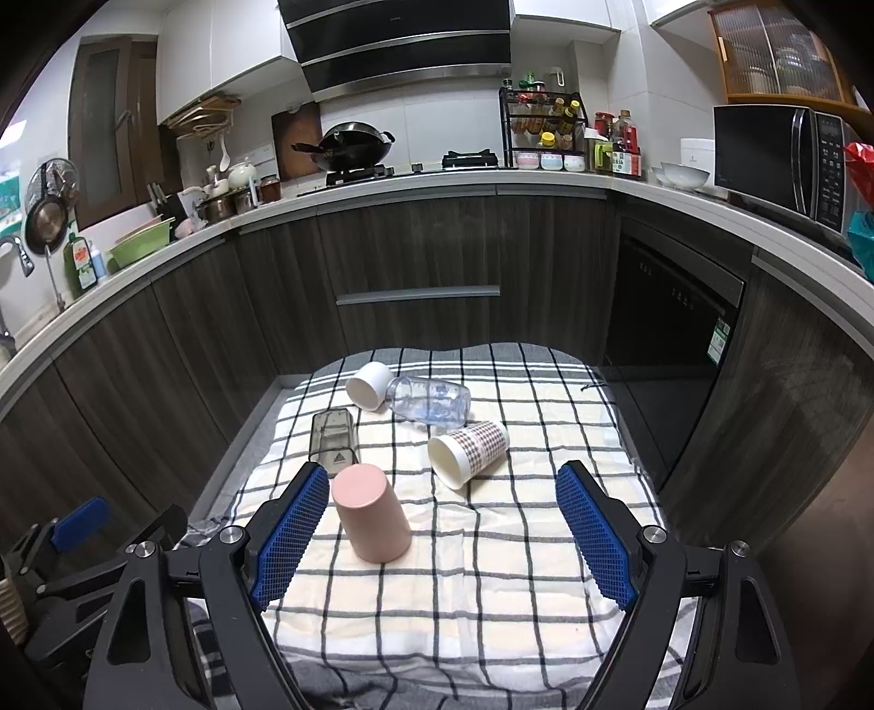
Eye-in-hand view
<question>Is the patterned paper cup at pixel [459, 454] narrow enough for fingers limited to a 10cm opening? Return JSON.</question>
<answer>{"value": true}</answer>
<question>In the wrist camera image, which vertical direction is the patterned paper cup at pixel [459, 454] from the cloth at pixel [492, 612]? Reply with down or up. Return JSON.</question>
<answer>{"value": "up"}</answer>
